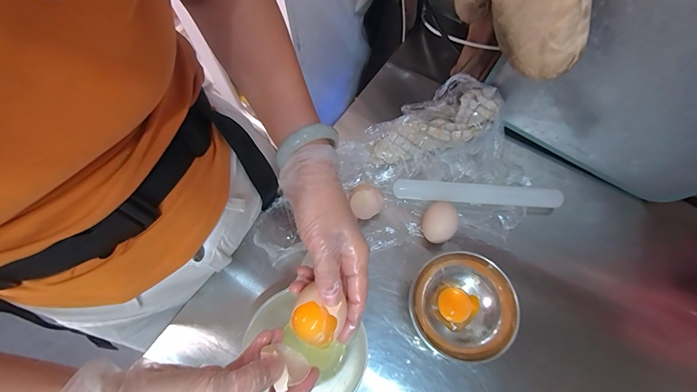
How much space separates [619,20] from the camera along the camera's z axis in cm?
31.0

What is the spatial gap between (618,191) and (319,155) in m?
0.453

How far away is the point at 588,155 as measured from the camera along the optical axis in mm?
465

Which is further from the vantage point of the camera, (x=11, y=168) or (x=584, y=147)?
(x=584, y=147)

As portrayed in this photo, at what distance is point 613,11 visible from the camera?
30.8 centimetres

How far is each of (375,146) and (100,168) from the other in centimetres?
32.2

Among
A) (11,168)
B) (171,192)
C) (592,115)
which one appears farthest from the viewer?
(592,115)

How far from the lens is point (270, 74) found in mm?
306

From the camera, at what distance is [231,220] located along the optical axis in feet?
1.228

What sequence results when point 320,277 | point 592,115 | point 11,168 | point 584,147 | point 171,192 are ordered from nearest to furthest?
point 11,168 < point 320,277 < point 171,192 < point 592,115 < point 584,147

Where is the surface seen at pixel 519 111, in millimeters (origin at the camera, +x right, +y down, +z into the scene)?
(233, -114, 472)

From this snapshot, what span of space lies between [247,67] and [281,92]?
0.042m

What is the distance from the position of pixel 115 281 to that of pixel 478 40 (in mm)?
509

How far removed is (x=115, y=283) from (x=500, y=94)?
18.92 inches

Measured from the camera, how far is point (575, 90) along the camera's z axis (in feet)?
1.316

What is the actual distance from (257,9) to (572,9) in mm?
261

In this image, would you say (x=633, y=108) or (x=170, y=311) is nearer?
(x=633, y=108)

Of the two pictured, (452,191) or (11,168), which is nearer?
(11,168)

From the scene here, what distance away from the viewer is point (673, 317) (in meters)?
0.486

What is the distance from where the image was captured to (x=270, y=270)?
0.462 meters

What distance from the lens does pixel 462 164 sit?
1.587 ft

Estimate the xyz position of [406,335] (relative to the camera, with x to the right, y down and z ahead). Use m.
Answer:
(0.070, 0.168, 0.420)

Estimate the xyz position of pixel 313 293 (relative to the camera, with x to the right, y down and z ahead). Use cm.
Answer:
(-2.8, 7.9, 28.0)
